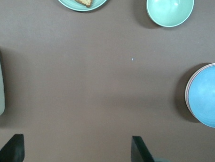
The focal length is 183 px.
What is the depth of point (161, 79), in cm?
60.3
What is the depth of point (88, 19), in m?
0.576
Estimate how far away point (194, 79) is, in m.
0.572
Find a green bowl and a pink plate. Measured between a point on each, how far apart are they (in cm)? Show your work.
Green bowl: at (169, 1), depth ≈ 55.5 cm
Pink plate: at (187, 95), depth ≈ 57.1 cm
Offset in the image plane ≈ 29.6 cm
Depth offset = 57.1 - 55.5 = 1.6 cm
Straight-line distance = √(offset in the image plane² + depth offset²) = √(29.6² + 1.6²) = 29.6 cm
